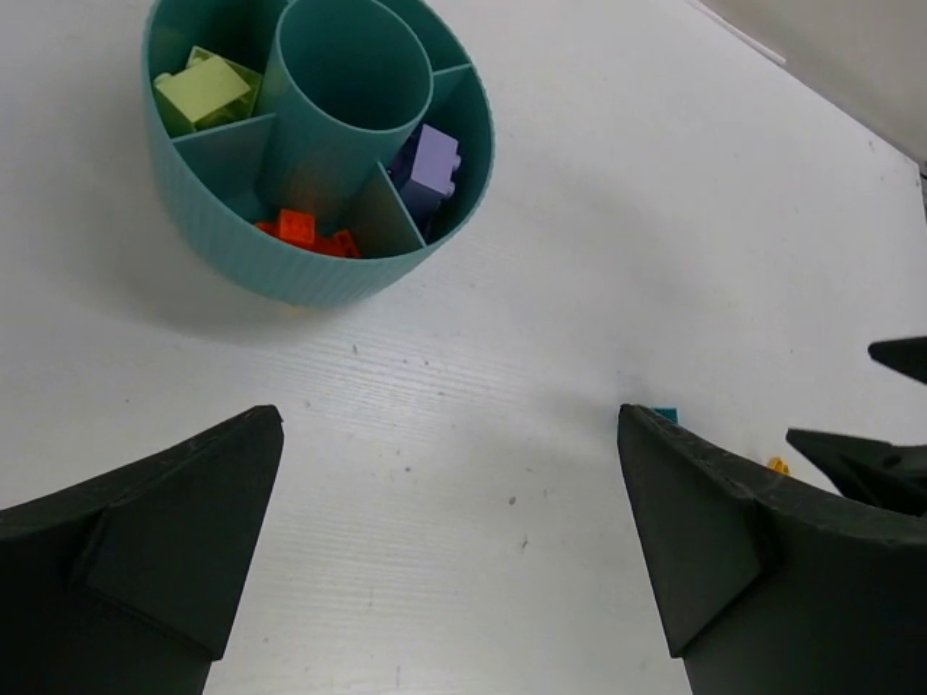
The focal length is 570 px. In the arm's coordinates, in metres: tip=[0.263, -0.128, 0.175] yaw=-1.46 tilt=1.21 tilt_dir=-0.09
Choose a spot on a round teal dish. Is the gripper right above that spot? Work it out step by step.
Round teal dish: at (358, 71)
Where the gripper would land: (306, 465)
Offset right in the picture: about -0.008 m, ignoring height (the point only appears right of the landing spot because of the viewpoint)
Offset up in the picture: about 0.171 m
Picture right, in the arm's axes = (cos(yaw), sin(yaw)) = (cos(-1.46), sin(-1.46)) = (0.111, -0.994)
Picture up, in the arm's axes = (-sin(yaw), cos(yaw)) = (0.994, 0.111)
Move = offset right * picture right + offset up * picture up = -0.008 * (0.111, -0.994) + 0.171 * (0.994, 0.111) = (0.169, 0.027) m
Target = tip + move = (0.263, -0.128) + (0.169, 0.027) = (0.432, -0.101) m
Length of the move = sqrt(0.169^2 + 0.027^2) = 0.171 m
Lined up (within 0.02 m)? 0.171 >= 0.02, so no
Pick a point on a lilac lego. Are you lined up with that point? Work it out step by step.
Lilac lego: at (426, 162)
Where the gripper would land: (306, 465)
Offset right in the picture: about 0.028 m
Offset up in the picture: about 0.135 m
Picture right, in the arm's axes = (cos(yaw), sin(yaw)) = (cos(-1.46), sin(-1.46)) = (0.111, -0.994)
Picture up, in the arm's axes = (-sin(yaw), cos(yaw)) = (0.994, 0.111)
Move = offset right * picture right + offset up * picture up = 0.028 * (0.111, -0.994) + 0.135 * (0.994, 0.111) = (0.137, -0.013) m
Target = tip + move = (0.263, -0.128) + (0.137, -0.013) = (0.400, -0.141) m
Length of the move = sqrt(0.137^2 + (-0.013)^2) = 0.138 m
Lined up (within 0.02 m)? 0.138 >= 0.02, so no
